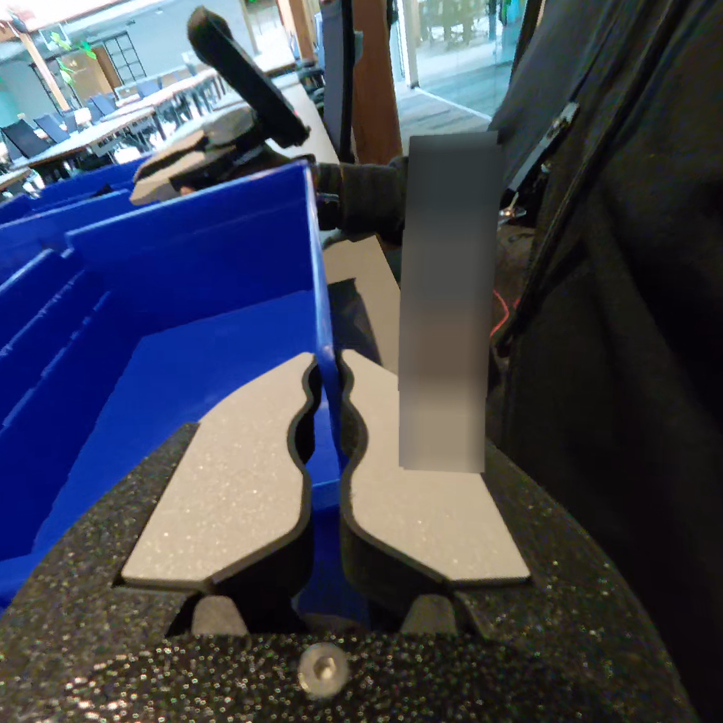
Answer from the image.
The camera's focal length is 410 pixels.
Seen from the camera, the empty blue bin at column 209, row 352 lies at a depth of 33 centimeters.
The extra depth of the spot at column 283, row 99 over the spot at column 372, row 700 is 35 centimeters.
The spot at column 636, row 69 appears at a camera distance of 17 centimeters.
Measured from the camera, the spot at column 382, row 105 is 163 centimeters away.
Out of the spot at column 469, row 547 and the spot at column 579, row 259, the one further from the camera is the spot at column 579, row 259.
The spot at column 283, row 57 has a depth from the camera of 501 centimeters.
